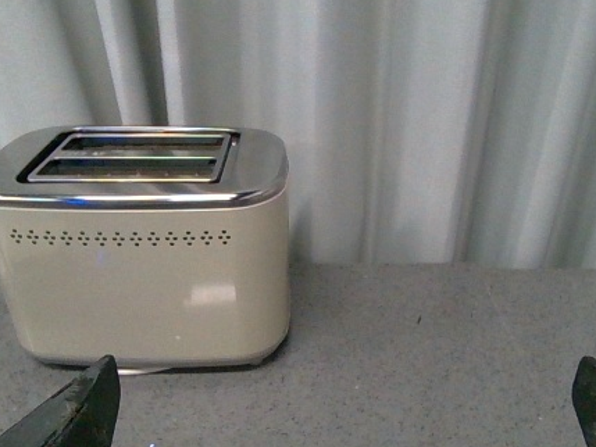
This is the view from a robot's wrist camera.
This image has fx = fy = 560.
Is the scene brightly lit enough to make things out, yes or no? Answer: Yes
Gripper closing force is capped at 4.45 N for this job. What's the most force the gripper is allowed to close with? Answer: 4.45 N
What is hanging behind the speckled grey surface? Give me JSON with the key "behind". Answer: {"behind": "pale grey curtain"}
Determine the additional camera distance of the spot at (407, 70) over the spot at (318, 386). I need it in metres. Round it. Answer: 0.11 metres
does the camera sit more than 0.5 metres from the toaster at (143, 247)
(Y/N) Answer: N
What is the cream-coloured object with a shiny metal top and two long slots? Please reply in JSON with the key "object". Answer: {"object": "toaster"}
